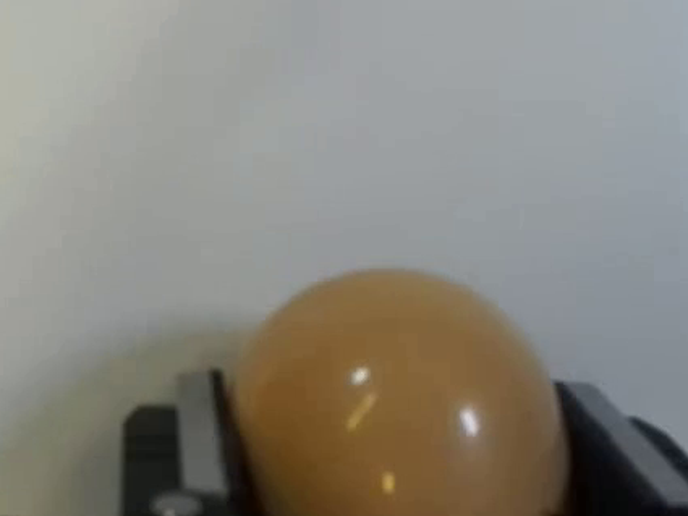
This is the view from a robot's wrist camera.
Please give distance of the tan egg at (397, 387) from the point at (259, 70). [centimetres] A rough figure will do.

About 6 cm, straight-line.

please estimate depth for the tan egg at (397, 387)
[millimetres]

Somewhere near 145 mm.

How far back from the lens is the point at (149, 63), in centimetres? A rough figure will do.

I'd say 18 cm.

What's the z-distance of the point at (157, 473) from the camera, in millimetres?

Looks like 142 mm.

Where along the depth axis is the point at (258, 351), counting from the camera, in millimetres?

156 mm.

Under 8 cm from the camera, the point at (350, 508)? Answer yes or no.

No

